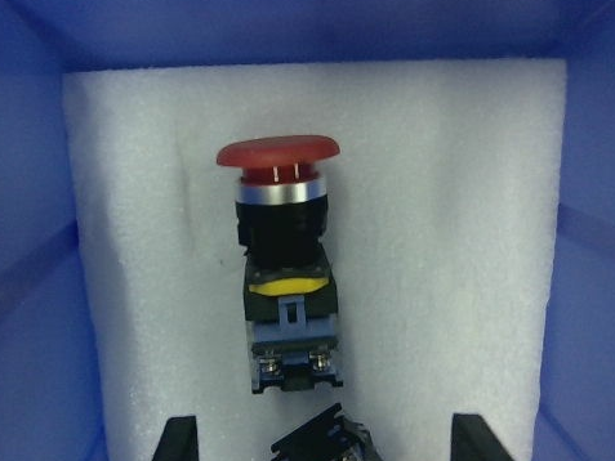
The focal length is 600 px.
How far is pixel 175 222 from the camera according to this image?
0.211 meters

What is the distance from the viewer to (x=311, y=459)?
8.26 inches

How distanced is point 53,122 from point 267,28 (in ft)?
0.248

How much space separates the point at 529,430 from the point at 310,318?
114mm

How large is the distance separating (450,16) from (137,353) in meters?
0.158

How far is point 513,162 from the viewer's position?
21.5 cm

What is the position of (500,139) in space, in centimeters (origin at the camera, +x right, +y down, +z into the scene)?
(6.7, -3.2, 21.3)

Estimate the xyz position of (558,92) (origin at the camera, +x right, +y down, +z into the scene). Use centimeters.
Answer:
(8.7, -4.8, 21.1)

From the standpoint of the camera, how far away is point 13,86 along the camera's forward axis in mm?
163

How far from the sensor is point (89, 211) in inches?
8.17

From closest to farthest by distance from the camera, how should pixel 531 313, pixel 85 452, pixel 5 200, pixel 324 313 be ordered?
1. pixel 5 200
2. pixel 324 313
3. pixel 85 452
4. pixel 531 313

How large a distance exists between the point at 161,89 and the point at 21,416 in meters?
0.111

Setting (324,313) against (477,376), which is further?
(477,376)

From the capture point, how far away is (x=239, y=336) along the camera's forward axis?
0.730 feet

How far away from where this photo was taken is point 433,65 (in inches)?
8.14

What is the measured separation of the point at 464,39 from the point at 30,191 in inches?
5.67

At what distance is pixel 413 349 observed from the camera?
0.753 ft

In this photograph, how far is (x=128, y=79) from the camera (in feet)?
0.653

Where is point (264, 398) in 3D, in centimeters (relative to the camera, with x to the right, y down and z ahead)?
(-1.6, 6.5, 22.9)

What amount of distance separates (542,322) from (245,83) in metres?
0.142

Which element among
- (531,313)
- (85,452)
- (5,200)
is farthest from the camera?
(531,313)

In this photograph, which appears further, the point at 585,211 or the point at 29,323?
the point at 585,211
